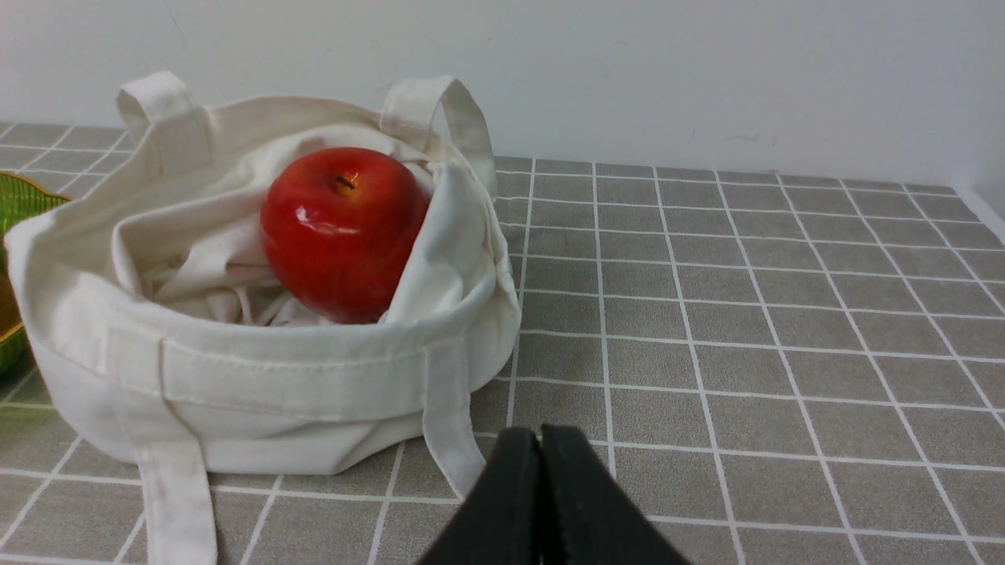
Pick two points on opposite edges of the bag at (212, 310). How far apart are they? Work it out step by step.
Real span ≈ 19.9 cm
Opposite edges: (34, 356), (503, 235)
Apparent span = √((503 − 34)² + (356 − 235)²) = 484 px
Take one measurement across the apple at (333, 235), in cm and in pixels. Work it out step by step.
Real span ≈ 7.9 cm
Opposite edges: (306, 306), (368, 149)
Apparent span = √((368 − 306)² + (306 − 149)²) = 169 px
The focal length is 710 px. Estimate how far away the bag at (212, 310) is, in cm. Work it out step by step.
Distance from the camera = focal length × real span / apparent span = 710 × 19.9 / 484 = 29.2 cm
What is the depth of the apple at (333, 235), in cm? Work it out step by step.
Distance from the camera = focal length × real span / apparent span = 710 × 7.9 / 169 = 33.2 cm
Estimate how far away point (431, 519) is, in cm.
30.2
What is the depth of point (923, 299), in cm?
45.0
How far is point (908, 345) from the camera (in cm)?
41.1
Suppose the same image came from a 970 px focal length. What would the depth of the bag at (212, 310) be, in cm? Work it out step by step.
Distance from the camera = focal length × real span / apparent span = 970 × 19.9 / 484 = 39.9 cm
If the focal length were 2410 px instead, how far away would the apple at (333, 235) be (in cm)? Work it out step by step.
Distance from the camera = focal length × real span / apparent span = 2410 × 7.9 / 169 = 112.7 cm
